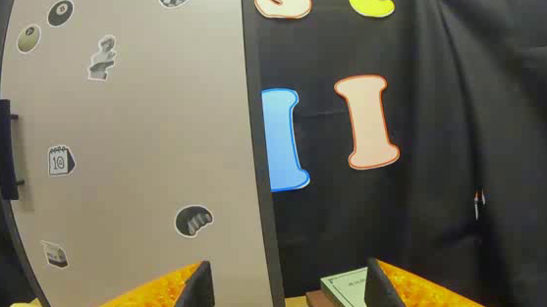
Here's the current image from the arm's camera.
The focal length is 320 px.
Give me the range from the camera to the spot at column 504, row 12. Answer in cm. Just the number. 59.0
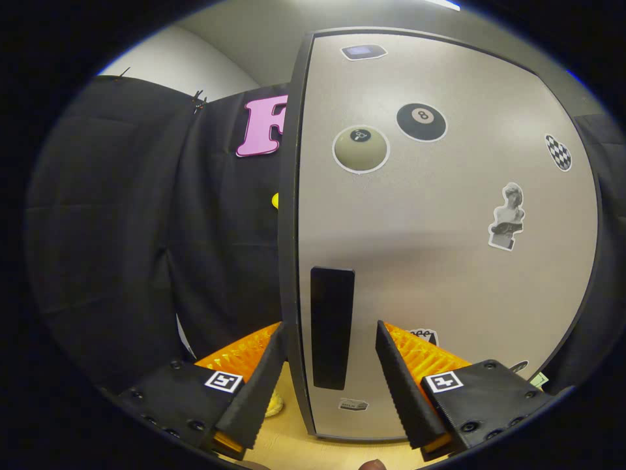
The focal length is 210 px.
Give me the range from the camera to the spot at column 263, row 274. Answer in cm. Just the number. 67.0
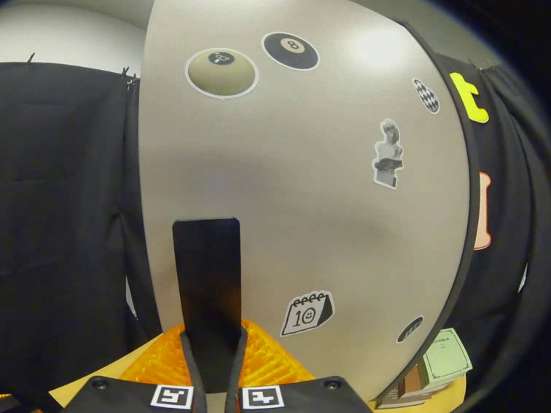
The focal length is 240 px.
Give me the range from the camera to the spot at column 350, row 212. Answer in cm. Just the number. 17.2
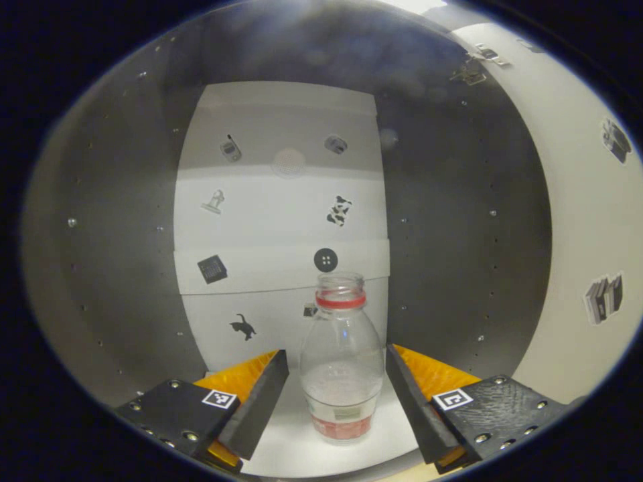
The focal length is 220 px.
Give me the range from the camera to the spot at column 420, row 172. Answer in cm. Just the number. 27.1
